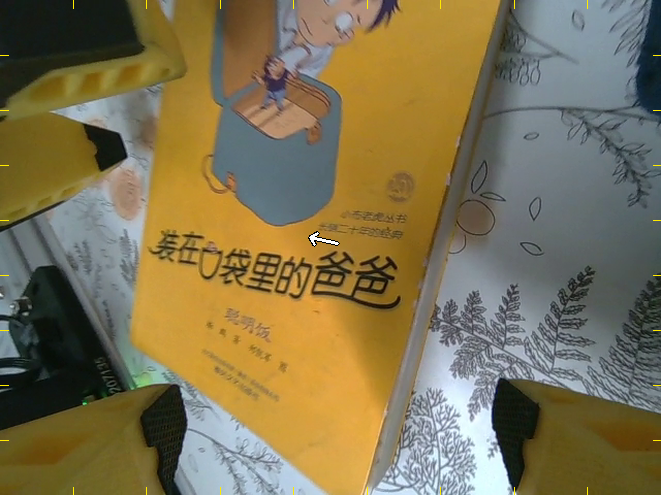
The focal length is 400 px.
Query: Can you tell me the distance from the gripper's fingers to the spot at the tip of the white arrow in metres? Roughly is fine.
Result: 0.07 metres
